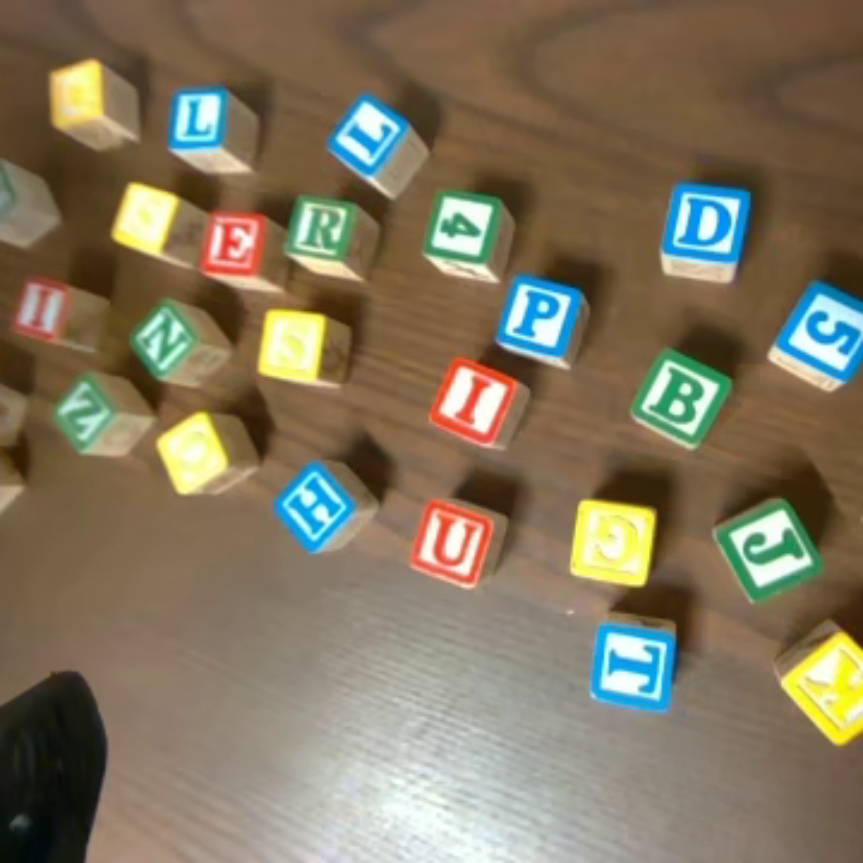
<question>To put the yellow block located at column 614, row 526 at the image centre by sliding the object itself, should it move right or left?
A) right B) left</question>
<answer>B</answer>
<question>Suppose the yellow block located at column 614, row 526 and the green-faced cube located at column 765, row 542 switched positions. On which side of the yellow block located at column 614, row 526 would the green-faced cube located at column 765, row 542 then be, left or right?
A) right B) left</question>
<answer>B</answer>
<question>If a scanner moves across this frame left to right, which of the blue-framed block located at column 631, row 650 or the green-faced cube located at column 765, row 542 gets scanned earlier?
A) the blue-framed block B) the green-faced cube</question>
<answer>A</answer>
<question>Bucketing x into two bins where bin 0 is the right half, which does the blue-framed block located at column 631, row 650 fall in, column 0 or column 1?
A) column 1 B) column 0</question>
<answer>B</answer>
